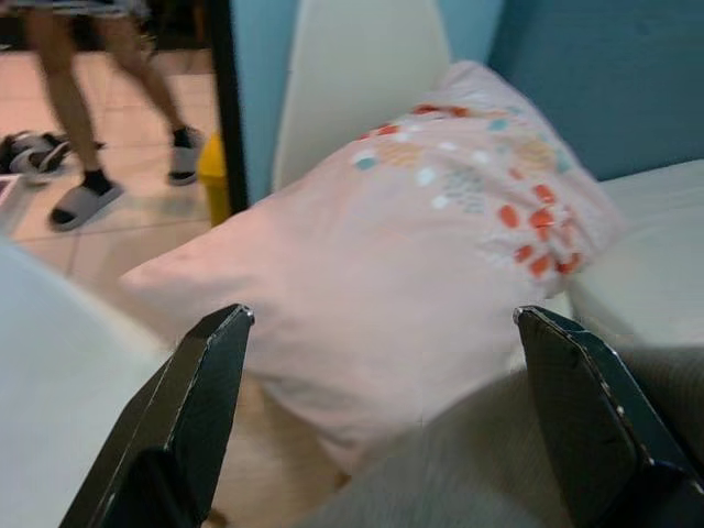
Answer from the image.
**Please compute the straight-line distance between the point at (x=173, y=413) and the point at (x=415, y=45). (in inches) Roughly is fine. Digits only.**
26

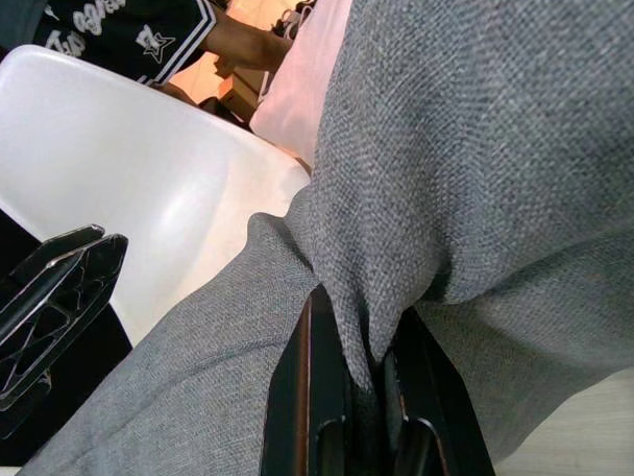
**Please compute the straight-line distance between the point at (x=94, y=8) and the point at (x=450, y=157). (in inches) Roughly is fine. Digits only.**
36

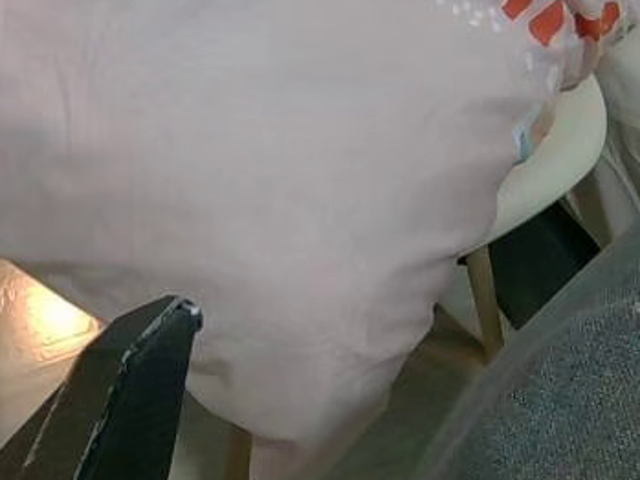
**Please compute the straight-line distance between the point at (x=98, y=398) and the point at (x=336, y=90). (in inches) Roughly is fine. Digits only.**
13

